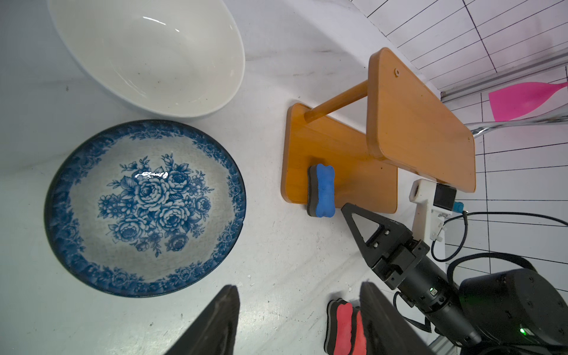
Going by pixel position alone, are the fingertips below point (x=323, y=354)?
No.
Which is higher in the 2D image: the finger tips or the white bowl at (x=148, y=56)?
In the 2D image, the white bowl at (x=148, y=56) appears higher than the finger tips.
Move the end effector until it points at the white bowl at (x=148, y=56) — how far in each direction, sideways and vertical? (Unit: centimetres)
Adjust 13.7 cm left and 10.0 cm up.
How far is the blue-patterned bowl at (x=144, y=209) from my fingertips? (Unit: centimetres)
Distance is 15.5 cm.
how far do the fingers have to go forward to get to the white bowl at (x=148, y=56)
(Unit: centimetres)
Roughly 15.6 cm.
